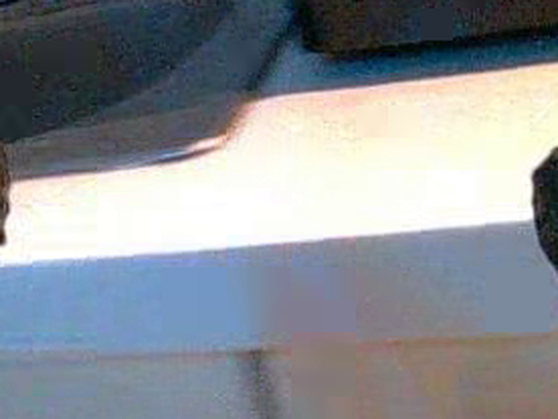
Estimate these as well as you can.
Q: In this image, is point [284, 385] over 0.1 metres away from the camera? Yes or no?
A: Yes.
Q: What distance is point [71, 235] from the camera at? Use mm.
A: 266 millimetres.
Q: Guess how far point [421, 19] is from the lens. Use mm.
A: 335 millimetres.
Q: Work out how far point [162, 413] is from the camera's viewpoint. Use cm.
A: 29.0 centimetres.
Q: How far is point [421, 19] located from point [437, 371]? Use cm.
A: 14.9 centimetres.
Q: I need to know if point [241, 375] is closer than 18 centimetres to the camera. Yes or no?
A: No.
